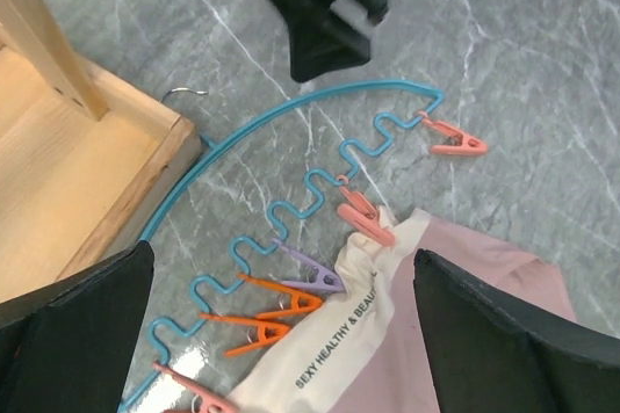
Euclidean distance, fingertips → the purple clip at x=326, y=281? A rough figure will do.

10 in

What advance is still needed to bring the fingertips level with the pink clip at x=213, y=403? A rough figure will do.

1 in

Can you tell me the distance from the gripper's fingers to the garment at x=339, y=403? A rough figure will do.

11 in

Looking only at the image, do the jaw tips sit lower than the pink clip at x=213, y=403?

No

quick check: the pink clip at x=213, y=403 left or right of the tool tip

Left

